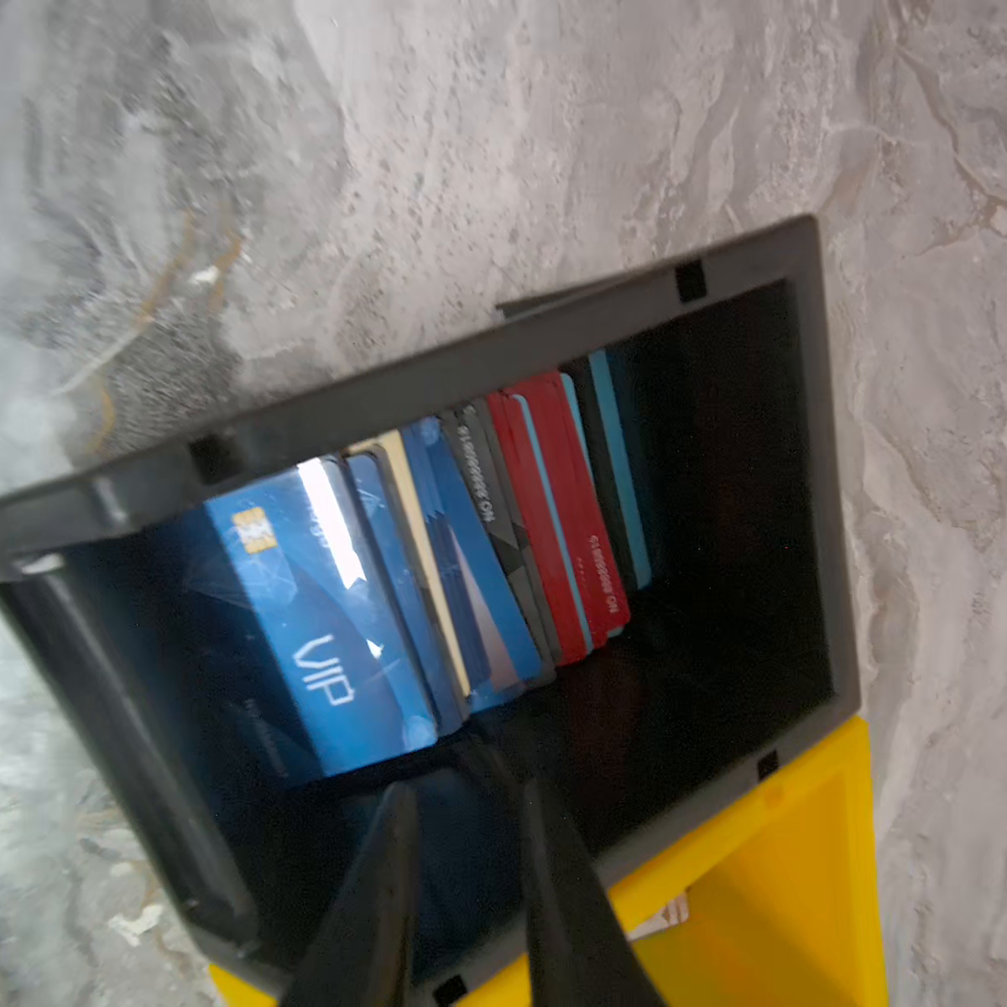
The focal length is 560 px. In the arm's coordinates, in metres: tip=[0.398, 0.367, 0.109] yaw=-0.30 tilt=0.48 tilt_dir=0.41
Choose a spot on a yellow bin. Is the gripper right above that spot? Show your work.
Yellow bin: pixel (775, 941)
Where the gripper would land: (370, 647)
Gap right in the picture ≈ 0.140 m
Gap up in the picture ≈ -0.119 m
Picture right, in the arm's axes = (cos(yaw), sin(yaw)) = (cos(-0.30), sin(-0.30)) = (0.955, -0.296)
Picture up, in the arm's axes = (-sin(yaw), cos(yaw)) = (0.296, 0.955)
Move = gap right * picture right + gap up * picture up = 0.140 * (0.955, -0.296) + (-0.119) * (0.296, 0.955) = (0.098, -0.155) m
Goal = tip + move = (0.398, 0.367) + (0.098, -0.155) = (0.496, 0.212) m
Length of the move = sqrt(0.098^2 + (-0.155)^2) = 0.183 m
Lined up (within 0.02 m)? 0.183 >= 0.02, so no
